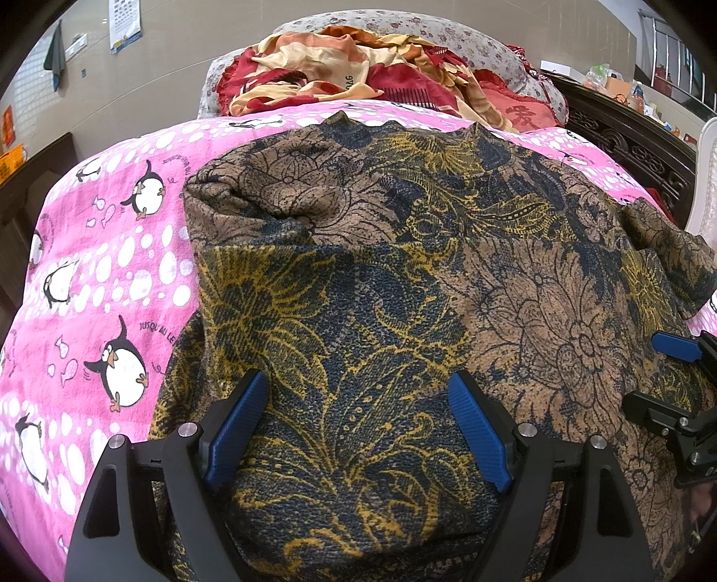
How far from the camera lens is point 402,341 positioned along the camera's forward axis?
12.1cm

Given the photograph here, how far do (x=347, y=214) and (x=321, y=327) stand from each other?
73 mm

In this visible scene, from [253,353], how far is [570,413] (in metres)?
0.15

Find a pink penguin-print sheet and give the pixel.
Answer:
(112, 250)

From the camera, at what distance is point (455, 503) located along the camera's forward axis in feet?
0.25

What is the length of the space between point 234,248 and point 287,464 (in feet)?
0.29

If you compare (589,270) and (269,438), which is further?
(589,270)

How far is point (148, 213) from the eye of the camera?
0.489ft

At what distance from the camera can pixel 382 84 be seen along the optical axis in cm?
49.8

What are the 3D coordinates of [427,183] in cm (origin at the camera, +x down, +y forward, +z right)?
(-7.4, 16.1, 4.4)

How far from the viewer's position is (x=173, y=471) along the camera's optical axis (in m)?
0.05

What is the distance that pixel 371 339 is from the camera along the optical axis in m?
0.12

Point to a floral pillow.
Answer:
(448,32)

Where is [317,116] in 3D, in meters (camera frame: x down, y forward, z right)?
(-0.161, 0.202, -0.036)

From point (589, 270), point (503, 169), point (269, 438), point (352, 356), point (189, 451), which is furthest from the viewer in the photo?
point (503, 169)

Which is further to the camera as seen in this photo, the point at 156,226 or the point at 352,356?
the point at 156,226

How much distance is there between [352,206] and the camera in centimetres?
15.6

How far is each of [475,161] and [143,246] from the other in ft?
0.81

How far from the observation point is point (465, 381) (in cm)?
9.7
